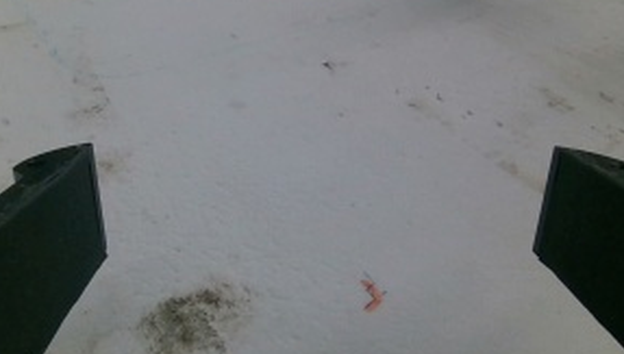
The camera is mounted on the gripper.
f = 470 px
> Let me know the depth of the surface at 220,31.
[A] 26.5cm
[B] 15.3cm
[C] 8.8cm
A
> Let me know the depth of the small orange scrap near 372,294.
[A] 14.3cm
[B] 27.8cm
A
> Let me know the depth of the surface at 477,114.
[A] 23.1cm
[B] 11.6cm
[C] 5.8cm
A
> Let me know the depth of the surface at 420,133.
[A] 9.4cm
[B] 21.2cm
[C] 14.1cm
B
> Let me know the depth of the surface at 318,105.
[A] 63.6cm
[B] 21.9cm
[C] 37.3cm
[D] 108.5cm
B
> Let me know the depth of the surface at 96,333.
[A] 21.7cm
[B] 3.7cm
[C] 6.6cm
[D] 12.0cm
D
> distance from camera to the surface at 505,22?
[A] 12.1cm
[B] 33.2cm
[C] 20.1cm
B
